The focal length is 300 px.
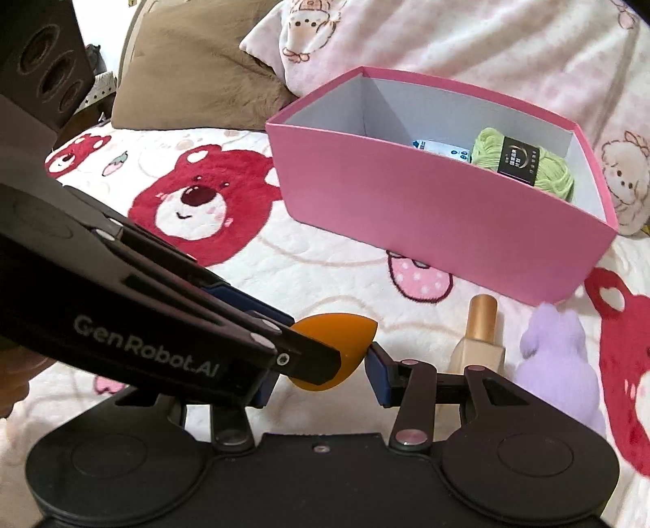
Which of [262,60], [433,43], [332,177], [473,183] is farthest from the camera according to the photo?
[262,60]

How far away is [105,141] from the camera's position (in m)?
0.537

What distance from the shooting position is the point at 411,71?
30.0cm

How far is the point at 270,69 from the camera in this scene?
374 mm

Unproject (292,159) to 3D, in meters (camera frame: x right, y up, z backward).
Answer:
(-0.024, 0.102, -0.235)

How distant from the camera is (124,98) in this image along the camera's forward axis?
20.85 inches

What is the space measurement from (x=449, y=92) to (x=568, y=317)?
277 millimetres

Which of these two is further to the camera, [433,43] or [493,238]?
[433,43]

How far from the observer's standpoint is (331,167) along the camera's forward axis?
222 millimetres

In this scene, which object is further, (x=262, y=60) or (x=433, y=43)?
(x=262, y=60)

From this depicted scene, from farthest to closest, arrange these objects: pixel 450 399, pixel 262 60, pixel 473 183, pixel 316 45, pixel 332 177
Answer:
1. pixel 262 60
2. pixel 316 45
3. pixel 332 177
4. pixel 473 183
5. pixel 450 399

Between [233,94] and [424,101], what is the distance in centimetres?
30.0

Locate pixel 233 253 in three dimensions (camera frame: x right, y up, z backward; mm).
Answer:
(-83, 28, -277)

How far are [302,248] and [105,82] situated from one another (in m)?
1.449

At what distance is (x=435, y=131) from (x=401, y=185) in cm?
19.6

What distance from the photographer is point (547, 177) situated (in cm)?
22.5

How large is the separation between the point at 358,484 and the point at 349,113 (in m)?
0.376

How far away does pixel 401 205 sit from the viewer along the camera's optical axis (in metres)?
0.217

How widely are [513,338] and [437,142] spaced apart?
0.263m

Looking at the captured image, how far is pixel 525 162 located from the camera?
235mm

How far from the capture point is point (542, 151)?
0.753 feet

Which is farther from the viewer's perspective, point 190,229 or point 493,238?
point 190,229

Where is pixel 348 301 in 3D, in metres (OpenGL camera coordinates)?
(0.021, -0.015, -0.235)
